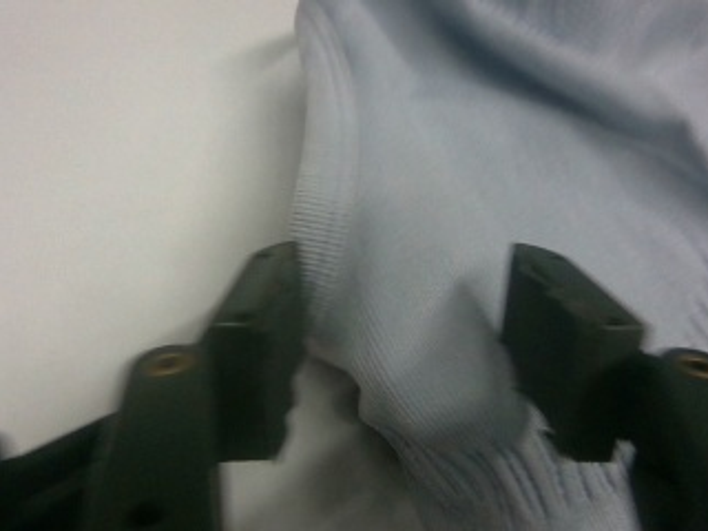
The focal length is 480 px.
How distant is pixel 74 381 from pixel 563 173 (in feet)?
0.60

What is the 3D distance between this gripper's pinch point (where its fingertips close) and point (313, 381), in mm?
29

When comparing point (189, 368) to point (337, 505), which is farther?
point (337, 505)

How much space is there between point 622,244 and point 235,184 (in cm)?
14.6

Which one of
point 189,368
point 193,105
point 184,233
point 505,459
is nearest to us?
point 189,368

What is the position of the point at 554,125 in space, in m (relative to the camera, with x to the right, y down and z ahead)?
(0.086, -0.060, 0.205)

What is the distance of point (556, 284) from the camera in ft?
0.28

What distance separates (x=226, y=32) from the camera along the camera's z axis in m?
0.20

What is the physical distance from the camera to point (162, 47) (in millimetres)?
191

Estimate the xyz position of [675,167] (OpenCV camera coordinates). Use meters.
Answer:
(0.143, -0.044, 0.210)

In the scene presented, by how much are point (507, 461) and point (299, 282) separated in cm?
6.0

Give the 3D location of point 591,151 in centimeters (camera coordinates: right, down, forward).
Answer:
(10.2, -4.9, 20.4)

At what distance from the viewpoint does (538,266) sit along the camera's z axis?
92 mm

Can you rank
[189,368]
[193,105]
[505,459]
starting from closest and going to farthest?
[189,368], [505,459], [193,105]

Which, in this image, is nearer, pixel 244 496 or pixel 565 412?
pixel 565 412

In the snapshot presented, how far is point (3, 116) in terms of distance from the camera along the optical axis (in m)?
0.16

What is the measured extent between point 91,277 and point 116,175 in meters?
0.04

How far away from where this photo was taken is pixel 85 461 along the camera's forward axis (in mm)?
62

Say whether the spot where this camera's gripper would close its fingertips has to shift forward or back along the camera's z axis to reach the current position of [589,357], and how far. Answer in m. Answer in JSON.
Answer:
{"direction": "back", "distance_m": 0.040}

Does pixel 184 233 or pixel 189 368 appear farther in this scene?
pixel 184 233

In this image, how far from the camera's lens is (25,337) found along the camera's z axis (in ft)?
0.41

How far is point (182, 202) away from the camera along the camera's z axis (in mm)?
155

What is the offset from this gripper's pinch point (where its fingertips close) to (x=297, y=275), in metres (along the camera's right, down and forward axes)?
(-0.022, -0.006, -0.017)

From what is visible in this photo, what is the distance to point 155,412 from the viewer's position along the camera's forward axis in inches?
2.42

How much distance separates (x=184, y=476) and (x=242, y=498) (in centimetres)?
6.9

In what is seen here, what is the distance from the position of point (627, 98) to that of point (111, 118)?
21.2cm

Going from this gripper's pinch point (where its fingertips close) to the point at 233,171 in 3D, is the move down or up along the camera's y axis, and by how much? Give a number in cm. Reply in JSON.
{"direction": "up", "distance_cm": 4.0}
